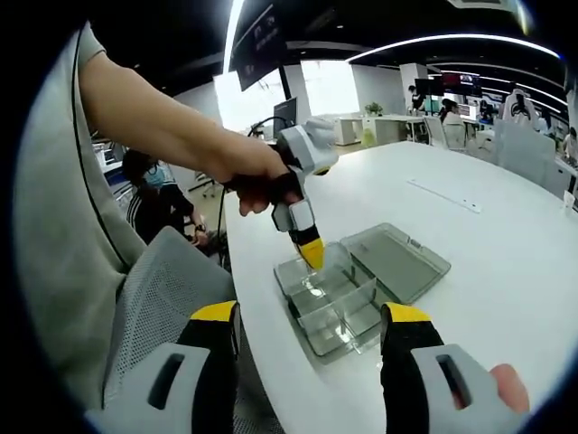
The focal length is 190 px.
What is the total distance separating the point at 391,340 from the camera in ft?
0.221

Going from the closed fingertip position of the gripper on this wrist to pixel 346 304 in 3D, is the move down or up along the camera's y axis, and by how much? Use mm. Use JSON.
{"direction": "down", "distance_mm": 54}

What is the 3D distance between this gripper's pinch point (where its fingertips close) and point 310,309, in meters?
0.157

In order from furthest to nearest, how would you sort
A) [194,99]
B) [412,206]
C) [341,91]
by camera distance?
[341,91], [194,99], [412,206]

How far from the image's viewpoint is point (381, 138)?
3.717 m

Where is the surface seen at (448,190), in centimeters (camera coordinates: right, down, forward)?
(45.1, -9.2, 46.6)

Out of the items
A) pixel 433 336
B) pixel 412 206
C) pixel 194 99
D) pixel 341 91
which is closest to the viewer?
pixel 433 336

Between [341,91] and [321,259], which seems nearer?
[321,259]

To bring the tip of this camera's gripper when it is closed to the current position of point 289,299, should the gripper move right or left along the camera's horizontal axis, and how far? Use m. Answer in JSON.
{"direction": "left", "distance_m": 0.031}

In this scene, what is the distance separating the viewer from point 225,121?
365.9 centimetres

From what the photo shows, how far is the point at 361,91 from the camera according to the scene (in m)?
4.464

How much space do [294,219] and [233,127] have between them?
4.437 m

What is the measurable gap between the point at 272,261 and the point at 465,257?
0.385 metres

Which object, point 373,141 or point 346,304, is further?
point 373,141

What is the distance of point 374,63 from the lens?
410.5cm

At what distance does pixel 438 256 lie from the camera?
0.821 feet

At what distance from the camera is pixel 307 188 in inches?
25.98

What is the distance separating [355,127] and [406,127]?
4.453 feet

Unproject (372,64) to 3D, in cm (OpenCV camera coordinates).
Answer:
(209.3, -475.7, 410.9)

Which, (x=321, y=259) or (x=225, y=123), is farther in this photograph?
(x=225, y=123)

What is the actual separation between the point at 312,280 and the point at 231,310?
232 mm

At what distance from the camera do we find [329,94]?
4.305 metres

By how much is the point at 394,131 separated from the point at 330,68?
8.319 feet

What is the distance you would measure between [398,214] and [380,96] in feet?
19.946

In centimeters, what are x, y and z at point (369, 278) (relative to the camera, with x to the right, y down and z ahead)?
(9.4, 8.5, 25.3)

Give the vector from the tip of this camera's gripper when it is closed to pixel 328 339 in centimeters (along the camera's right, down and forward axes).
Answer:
(2.0, 10.3, 8.7)

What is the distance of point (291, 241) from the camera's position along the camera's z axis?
1.373 ft
